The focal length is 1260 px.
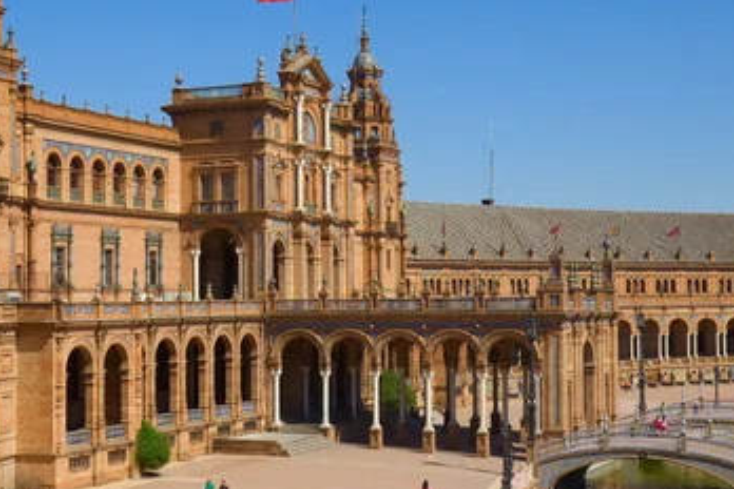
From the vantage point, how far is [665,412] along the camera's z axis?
80.4 meters

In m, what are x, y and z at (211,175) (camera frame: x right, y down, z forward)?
(-9.62, -4.25, 77.84)

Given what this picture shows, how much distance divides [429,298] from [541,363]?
25.1 ft

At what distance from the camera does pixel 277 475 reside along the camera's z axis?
205ft

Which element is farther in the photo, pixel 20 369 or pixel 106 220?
pixel 106 220

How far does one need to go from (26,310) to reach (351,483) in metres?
17.3

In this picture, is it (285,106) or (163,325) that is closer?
(163,325)

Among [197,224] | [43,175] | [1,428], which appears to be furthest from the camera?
[197,224]

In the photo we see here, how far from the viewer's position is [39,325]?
56896mm

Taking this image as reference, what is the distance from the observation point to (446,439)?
75.0 meters

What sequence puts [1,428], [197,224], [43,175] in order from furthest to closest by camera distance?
1. [197,224]
2. [43,175]
3. [1,428]

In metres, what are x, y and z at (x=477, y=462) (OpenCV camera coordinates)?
(5.84, 11.58, 67.79)

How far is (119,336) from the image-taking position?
6241cm

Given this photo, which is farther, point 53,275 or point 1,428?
point 53,275

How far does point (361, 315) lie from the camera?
74.7m

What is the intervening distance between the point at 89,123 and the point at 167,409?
16.7 metres

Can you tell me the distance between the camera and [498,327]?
70.9 m

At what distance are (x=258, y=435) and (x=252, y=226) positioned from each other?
510 inches

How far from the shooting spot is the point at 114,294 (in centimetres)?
7074

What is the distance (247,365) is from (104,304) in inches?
674

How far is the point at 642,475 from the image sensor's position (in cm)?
7373

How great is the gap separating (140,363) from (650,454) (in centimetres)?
2579

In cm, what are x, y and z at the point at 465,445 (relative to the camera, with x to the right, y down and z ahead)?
(562, 1160, 7354)
